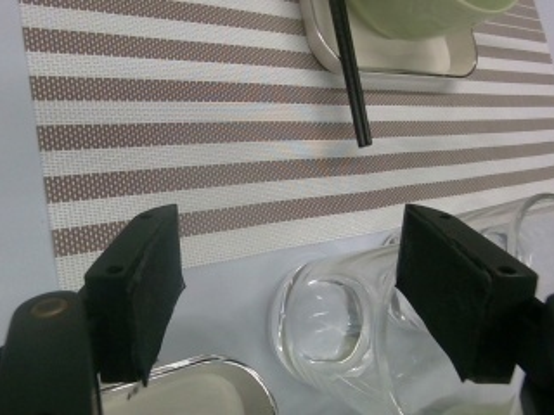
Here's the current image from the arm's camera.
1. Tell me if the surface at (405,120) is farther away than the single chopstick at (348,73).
Yes
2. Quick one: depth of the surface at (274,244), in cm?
About 19.8 cm.
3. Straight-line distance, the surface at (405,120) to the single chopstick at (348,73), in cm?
7.3 cm
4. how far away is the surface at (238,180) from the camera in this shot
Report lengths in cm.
The surface at (238,180) sits about 19.4 cm away.
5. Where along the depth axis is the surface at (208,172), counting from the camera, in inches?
Around 7.3 in.
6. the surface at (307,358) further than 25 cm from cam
No
